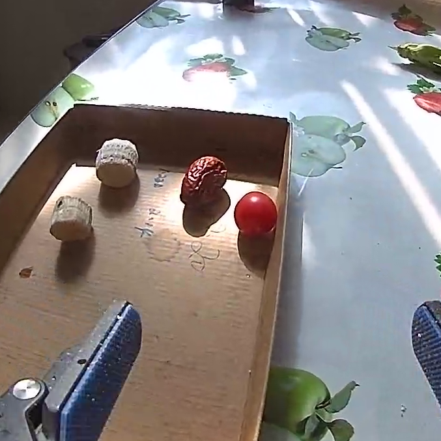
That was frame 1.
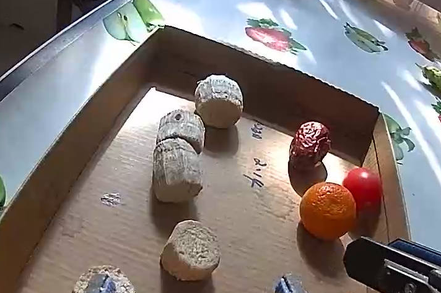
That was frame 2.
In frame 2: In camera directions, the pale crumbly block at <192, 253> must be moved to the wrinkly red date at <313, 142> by 3 in to the right, 3 in up and 3 in forward.
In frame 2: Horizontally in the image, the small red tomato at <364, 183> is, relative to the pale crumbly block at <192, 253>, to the right.
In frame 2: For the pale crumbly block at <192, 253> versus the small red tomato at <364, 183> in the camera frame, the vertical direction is down.
